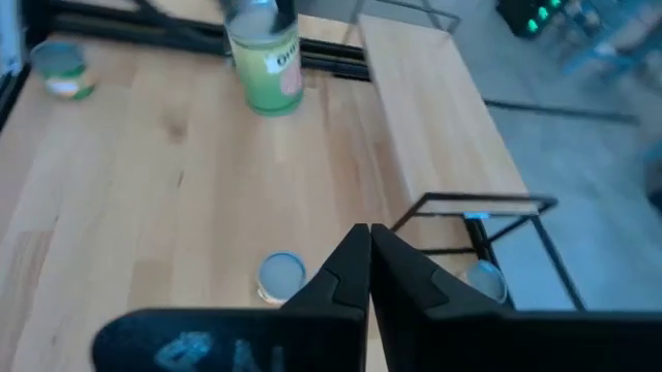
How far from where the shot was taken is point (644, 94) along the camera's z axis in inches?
130.19

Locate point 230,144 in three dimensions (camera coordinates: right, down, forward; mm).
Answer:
(-164, -64, 553)

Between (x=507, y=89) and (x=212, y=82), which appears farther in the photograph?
(x=507, y=89)

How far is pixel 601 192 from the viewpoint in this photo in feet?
7.384

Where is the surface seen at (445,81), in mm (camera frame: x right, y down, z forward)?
(199, -173, 565)

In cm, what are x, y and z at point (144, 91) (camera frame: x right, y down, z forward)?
(-31.3, -15.5, 55.9)

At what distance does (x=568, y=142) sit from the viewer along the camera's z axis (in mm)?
2470

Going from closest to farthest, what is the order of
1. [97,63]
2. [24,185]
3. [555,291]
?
[24,185] < [97,63] < [555,291]

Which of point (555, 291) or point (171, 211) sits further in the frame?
point (555, 291)

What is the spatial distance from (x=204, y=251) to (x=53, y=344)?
17.9 cm

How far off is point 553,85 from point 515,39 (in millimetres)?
633

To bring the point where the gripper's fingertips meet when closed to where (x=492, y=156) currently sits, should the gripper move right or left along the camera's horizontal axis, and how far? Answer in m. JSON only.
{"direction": "right", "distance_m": 0.234}

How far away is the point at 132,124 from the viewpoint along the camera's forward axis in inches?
20.51

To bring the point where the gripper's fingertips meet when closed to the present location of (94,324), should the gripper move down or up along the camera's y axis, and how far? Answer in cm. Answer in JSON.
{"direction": "down", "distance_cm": 14.3}

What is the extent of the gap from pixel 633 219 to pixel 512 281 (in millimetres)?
1277

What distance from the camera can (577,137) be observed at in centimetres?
254.1

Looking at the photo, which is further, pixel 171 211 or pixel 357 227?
pixel 171 211

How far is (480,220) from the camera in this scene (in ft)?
1.939

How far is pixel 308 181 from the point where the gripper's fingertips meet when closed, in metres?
0.451

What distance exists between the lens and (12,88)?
0.494 meters

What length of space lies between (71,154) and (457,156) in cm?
54.9

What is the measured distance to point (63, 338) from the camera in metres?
0.357

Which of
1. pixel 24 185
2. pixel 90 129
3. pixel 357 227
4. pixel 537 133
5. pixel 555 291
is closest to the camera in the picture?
pixel 357 227

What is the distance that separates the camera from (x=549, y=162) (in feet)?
7.420

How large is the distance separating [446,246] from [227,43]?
554 millimetres

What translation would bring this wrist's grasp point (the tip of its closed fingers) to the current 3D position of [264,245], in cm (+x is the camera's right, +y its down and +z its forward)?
(-10.3, 7.2, 36.8)

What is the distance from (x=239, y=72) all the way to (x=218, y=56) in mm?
143
